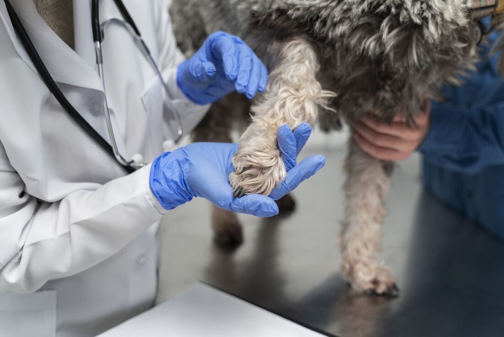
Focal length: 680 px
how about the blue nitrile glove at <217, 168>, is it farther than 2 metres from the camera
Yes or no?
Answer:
no
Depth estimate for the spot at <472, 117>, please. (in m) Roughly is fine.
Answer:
1.2 metres
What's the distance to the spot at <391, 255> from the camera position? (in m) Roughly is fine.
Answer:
1.2 metres
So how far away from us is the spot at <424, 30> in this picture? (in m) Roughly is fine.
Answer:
0.8 metres
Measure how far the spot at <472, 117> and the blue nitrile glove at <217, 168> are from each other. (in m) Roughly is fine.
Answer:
0.6 metres
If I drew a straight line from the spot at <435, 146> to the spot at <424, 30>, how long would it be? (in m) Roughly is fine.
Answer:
0.5 metres
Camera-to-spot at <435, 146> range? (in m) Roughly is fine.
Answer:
1.2 metres
